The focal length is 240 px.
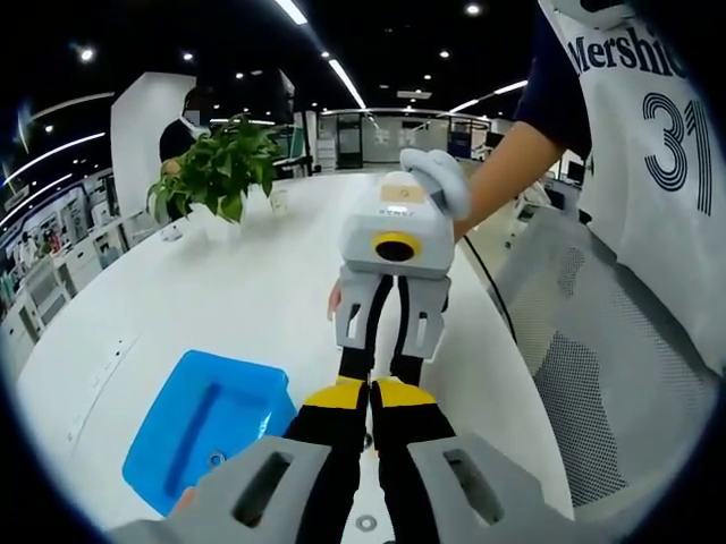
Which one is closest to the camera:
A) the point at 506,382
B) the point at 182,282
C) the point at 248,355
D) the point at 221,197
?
the point at 506,382

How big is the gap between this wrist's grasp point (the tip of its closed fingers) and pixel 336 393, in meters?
0.027

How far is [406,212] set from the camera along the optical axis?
0.423ft

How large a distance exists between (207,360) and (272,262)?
300 mm

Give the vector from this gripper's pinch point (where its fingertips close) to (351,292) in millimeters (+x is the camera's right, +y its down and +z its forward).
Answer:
(-15, -43, 67)

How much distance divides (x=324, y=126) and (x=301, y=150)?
445.8 cm

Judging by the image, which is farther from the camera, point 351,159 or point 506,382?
point 351,159

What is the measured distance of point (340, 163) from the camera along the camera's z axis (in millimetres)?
5530

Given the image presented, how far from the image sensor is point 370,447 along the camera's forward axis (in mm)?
165

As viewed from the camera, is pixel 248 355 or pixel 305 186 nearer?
pixel 248 355

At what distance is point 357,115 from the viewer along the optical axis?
494.2 cm

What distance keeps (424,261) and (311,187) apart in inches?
47.60

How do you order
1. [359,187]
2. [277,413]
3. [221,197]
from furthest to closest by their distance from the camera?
[359,187] > [221,197] > [277,413]

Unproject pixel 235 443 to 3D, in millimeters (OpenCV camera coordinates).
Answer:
(-120, 157, 153)

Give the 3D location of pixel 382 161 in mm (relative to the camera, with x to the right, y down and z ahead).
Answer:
(413, -2770, 5469)

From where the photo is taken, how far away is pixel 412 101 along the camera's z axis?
467.3 centimetres

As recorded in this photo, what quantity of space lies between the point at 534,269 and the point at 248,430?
1.345 feet

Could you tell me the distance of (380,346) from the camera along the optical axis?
0.272 metres

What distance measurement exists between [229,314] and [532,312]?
1.480 ft

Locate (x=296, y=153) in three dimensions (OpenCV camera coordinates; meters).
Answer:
(-0.521, -0.898, 1.582)

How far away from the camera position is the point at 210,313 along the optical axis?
0.320 m

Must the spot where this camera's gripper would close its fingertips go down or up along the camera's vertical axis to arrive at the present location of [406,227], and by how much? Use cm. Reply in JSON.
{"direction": "up", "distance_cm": 8.4}

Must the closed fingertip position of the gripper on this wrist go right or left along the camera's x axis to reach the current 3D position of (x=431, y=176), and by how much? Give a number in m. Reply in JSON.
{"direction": "right", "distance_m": 0.039}

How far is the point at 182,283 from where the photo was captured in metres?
0.396

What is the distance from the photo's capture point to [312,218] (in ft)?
2.356

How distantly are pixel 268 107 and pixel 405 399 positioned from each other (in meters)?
5.596

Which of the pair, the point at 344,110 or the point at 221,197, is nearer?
the point at 221,197
